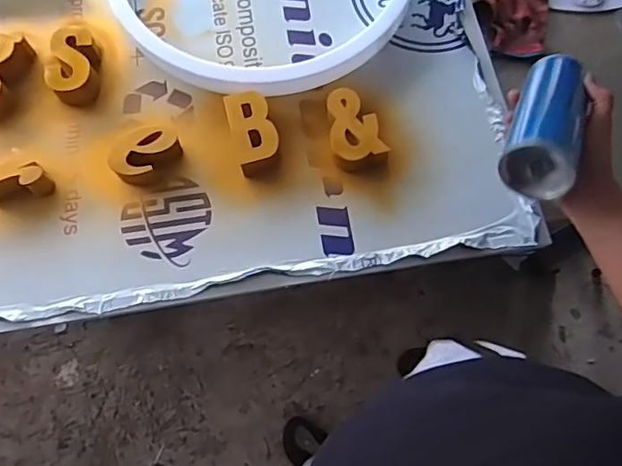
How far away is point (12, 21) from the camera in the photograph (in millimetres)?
863

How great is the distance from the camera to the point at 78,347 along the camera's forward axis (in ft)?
4.94

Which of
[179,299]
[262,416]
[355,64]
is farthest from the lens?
[262,416]

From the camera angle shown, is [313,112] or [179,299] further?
[313,112]

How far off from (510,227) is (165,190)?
48.2 centimetres

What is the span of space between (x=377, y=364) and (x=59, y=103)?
1.00 m

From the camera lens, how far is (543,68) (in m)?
0.55

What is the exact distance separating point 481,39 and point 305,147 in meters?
0.35

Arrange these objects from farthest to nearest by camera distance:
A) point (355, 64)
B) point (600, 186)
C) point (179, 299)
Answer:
1. point (355, 64)
2. point (179, 299)
3. point (600, 186)

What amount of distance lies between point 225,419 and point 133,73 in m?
0.93

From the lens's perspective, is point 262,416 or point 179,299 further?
point 262,416

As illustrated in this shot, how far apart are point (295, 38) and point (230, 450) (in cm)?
103.1

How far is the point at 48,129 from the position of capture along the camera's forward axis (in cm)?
80.8

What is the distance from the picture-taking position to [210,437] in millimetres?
1438

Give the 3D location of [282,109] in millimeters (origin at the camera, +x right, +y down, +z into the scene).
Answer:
(-43, -187, 809)

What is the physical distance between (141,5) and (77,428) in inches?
42.08

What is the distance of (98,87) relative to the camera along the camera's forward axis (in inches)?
32.31

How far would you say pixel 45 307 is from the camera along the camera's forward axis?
0.73 metres

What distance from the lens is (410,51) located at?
0.84 metres

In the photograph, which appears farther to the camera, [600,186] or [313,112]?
[313,112]

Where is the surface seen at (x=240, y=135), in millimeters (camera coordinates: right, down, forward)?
(-98, -138, 754)

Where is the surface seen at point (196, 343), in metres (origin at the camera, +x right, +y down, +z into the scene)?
(-0.296, 0.277, 1.479)

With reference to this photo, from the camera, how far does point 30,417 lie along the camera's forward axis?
4.760 feet
